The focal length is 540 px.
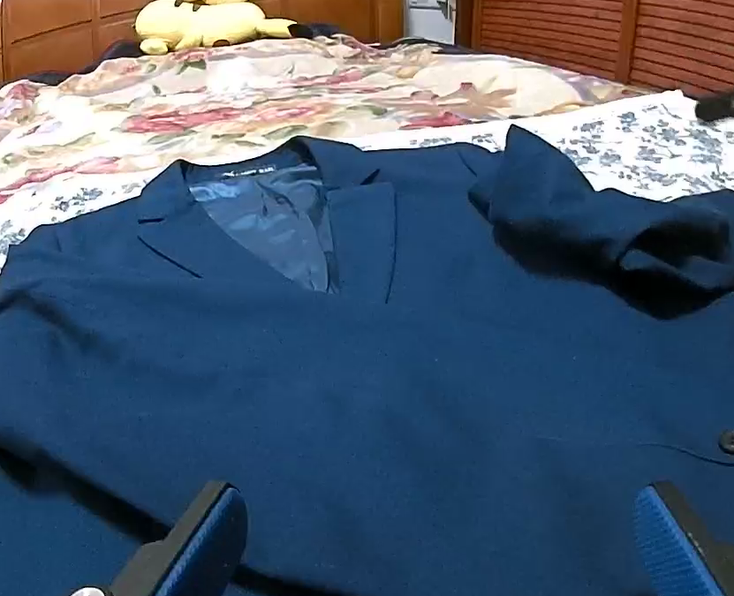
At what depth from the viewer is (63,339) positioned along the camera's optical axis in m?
0.244

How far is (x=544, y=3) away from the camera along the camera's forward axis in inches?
43.17

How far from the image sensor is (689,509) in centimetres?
8.4

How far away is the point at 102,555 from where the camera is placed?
0.149m

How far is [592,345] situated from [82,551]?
228 millimetres

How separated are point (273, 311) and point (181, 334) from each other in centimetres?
4.8

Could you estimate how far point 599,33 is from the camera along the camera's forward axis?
0.959 meters

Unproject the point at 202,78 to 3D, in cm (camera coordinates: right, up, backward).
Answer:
(-40.4, 53.0, -120.0)

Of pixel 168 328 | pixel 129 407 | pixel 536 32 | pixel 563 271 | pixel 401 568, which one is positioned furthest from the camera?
pixel 536 32

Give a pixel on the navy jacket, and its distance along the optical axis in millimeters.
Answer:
[417, 391], 209 millimeters

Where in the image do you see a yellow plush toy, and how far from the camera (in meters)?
(205, 15), 1.328 meters

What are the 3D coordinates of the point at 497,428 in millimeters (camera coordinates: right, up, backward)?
(47, -47, -188)

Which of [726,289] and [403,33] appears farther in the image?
[403,33]

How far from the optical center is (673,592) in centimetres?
7.6

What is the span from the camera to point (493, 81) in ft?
2.775

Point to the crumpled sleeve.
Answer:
[629,230]

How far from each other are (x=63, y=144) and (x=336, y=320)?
0.756 metres

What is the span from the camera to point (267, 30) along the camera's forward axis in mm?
1389

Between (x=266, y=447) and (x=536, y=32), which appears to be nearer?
(x=266, y=447)

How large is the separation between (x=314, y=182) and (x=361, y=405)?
28.4 cm
